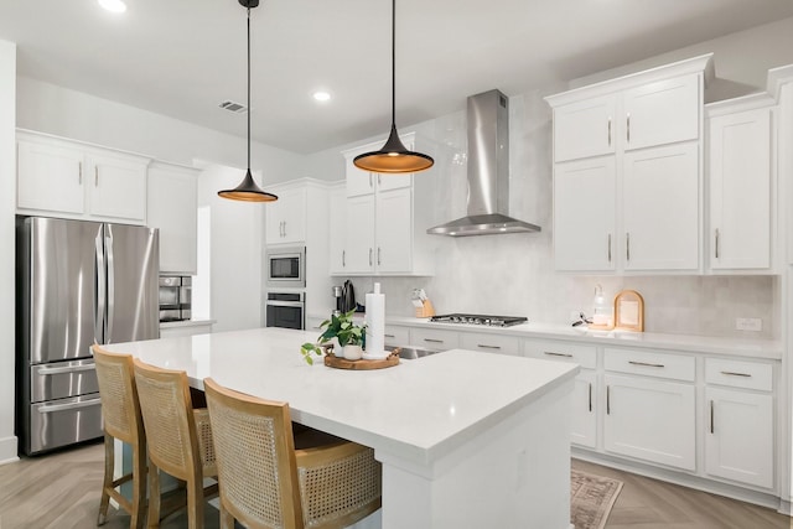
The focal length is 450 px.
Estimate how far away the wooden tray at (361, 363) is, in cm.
196.5
